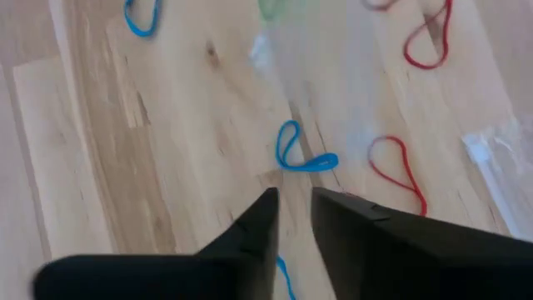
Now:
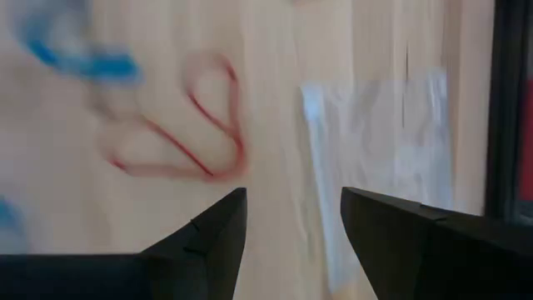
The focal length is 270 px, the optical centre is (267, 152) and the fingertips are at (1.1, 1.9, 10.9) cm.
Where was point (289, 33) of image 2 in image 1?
[439, 98]
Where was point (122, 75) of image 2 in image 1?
[325, 165]
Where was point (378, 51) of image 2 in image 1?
out of view
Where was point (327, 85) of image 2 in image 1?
[487, 127]
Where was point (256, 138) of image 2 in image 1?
[435, 191]
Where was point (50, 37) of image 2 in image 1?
[285, 154]
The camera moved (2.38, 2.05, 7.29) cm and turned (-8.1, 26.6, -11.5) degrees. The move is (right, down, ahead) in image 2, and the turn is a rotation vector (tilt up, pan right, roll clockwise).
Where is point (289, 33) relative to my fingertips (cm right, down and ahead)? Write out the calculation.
In image 1: (439, 98)
Lens distortion: small
Without the rotation = (439, 98) rotated by (8.1, -26.6, 11.5) degrees = (307, 88)
Shift in y = 88 − 33 = 55 px
Pixels from centre = 88 − 152 = -64 px
Depth = (focal length × move down − pixels from centre × move ahead) / shift = (270 × 2.05 − (-64) × 7.29) / 55 = (553.5 − (-466.56)) / 55 = 1020.06 / 55 = 18.5 cm
Right of the camera = (x − centre x) × depth / focal length = (289 − 267) × 18.5 / 270 = 1.5 cm
Down from the camera = (y − centre y) × depth / focal length = (33 − 152) × 18.5 / 270 = -8.2 cm
From the fingertips = (right, down, depth) − fingertips = (1.5, -8.2, 18.5) − (1.1, 1.9, 10.9) = (0.4, -10.1, 7.6) cm
Between the fingers? no
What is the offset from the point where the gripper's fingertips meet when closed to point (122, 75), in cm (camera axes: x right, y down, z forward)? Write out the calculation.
In image 1: (325, 165)
Lens distortion: small
Without the rotation = (325, 165) rotated by (8.1, -26.6, 11.5) degrees = (198, 125)
Shift in x = 198 − 122 = 76 px
Pixels from centre = 198 − 267 = -69 px
Depth = (focal length × move right − pixels from centre × move ahead) / shift = (270 × 2.38 − (-69) × 7.29) / 76 = (642.6 − (-503.01)) / 76 = 1145.61 / 76 = 15.1 cm
Right of the camera = (x − centre x) × depth / focal length = (122 − 267) × 15.1 / 270 = -8.1 cm
Down from the camera = (y − centre y) × depth / focal length = (75 − 152) × 15.1 / 270 = -4.3 cm
From the fingertips = (right, down, depth) − fingertips = (-8.1, -4.3, 15.1) − (1.1, 1.9, 10.9) = (-9.2, -6.2, 4.2) cm
Between the fingers? no
